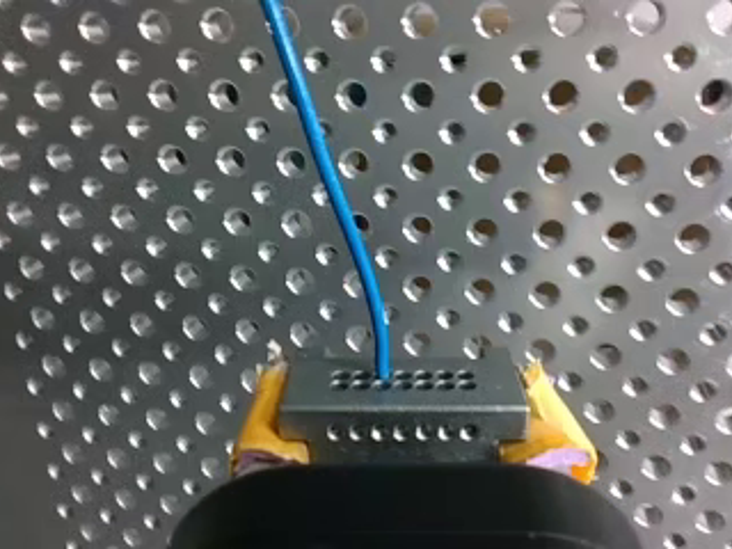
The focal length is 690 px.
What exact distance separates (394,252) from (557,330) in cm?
5.8

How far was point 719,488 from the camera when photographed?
22.3cm

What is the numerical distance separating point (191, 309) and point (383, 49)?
111 mm

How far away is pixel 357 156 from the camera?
215 mm

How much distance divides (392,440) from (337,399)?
0.01m

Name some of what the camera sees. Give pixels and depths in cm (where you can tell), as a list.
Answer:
- dark grey connector (403, 396): 11.5 cm
- blue cable (335, 195)

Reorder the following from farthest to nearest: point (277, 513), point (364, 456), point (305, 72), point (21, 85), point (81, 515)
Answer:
1. point (81, 515)
2. point (21, 85)
3. point (305, 72)
4. point (364, 456)
5. point (277, 513)

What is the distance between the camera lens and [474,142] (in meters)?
0.20

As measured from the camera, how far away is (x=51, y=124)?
23.1 centimetres

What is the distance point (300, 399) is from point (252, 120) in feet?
0.40

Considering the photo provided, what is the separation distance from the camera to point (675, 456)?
0.731ft

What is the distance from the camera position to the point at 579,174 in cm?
19.9

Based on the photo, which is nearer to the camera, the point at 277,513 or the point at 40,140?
the point at 277,513

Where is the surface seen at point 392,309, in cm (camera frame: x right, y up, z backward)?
(0.9, -1.2, -23.0)

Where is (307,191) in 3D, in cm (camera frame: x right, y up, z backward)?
(-1.8, 2.6, -21.9)

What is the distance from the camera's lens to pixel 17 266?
25.4cm

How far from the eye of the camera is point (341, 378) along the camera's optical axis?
0.12 m

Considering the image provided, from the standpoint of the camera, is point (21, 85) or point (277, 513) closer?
point (277, 513)
